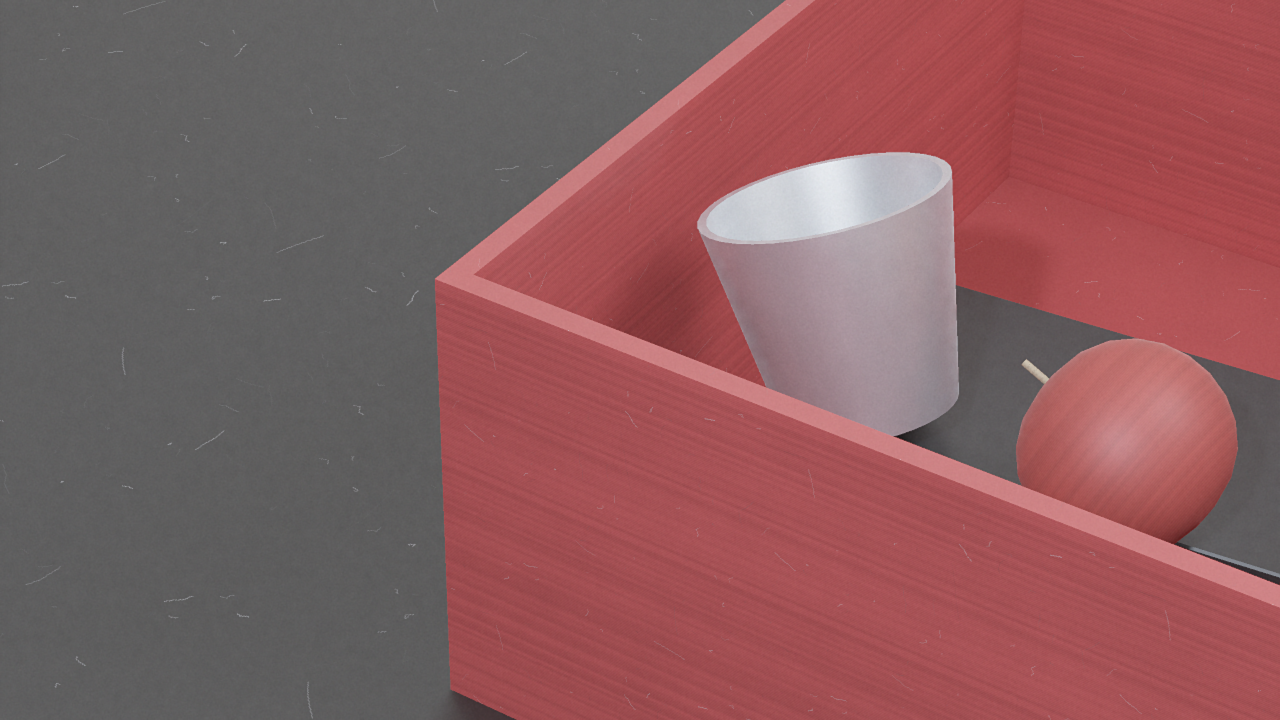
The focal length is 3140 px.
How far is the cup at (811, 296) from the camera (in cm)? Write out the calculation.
Real size ≈ 7.4 cm
Edge pixels: (728, 299), (955, 291)
Apparent size = sqrt((955 - 728)^2 + (299 - 291)^2) = 227 px
Depth = focal length * real size / apparent size = 3140 * 7.4 / 227 = 102.4 cm
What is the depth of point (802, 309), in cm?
100.7
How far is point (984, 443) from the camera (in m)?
1.060
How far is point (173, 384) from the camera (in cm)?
121.5
